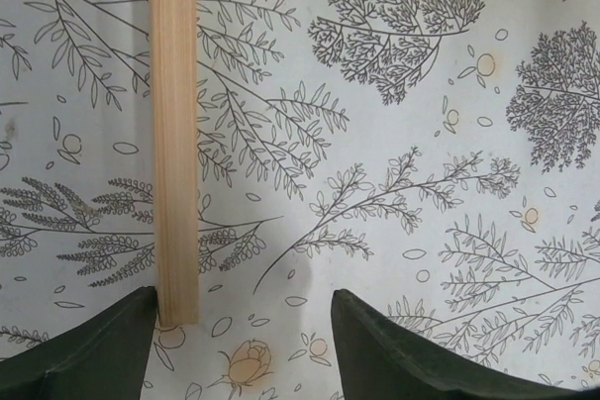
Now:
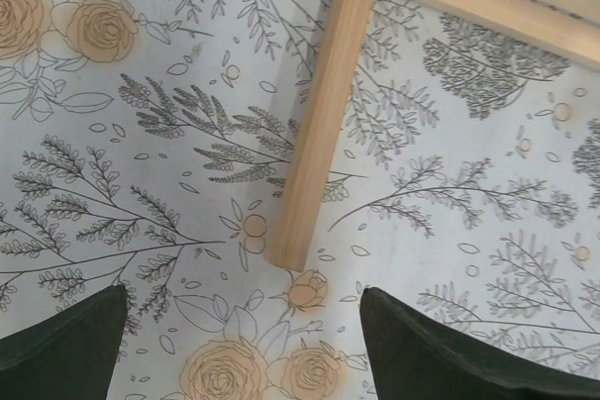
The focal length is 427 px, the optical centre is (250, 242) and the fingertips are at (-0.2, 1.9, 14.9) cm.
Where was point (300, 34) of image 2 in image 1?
[146, 64]
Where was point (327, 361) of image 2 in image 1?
out of view
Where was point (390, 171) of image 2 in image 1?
[307, 200]
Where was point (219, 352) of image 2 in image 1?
out of view
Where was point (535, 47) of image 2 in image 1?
out of view
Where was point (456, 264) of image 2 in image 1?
[405, 275]
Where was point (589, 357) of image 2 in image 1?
[553, 316]
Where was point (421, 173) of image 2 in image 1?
[343, 190]
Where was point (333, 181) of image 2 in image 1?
[242, 235]
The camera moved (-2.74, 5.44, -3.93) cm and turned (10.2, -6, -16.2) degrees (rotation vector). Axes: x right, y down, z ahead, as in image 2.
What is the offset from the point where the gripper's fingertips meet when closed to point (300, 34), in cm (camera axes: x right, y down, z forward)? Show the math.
Same point in image 1: (146, 64)
Lens distortion: small
With the camera's turn undone = (146, 64) rotated by (-10.2, 6, 16.2) degrees = (236, 135)
Shift in y = 135 - 34 = 101 px
Pixels from centre = 135 - 242 = -107 px
Depth = (focal length * move down - pixels from centre * move ahead) / shift = (427 * 5.44 - (-107) * (-3.93)) / 101 = (2322.88 - 420.51) / 101 = 1902.37 / 101 = 18.8 cm
Right of the camera = (x - centre x) * depth / focal length = (300 - 250) * 18.8 / 427 = 2.2 cm
Down from the camera = (y - centre y) * depth / focal length = (34 - 242) * 18.8 / 427 = -9.2 cm
Offset = (right, down, depth) - fingertips = (2.2, -9.2, 18.8) - (-0.2, 1.9, 14.9) = (2.4, -11.1, 3.9) cm
Would closing now pinch that exact spot? no
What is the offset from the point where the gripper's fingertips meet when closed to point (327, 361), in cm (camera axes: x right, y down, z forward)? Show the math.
Same point in image 1: out of view, so can't triangulate
Depth ≈ 19.9 cm
Right of the camera = (x - centre x) * depth / focal length = (327 - 250) * 19.9 / 427 = 3.6 cm
Down from the camera = (y - centre y) * depth / focal length = (361 - 242) * 19.9 / 427 = 5.5 cm
Offset = (right, down, depth) - fingertips = (3.6, 5.5, 19.9) - (-0.2, 1.9, 14.9) = (3.8, 3.6, 5.0) cm
Would closing now pinch that exact spot? no
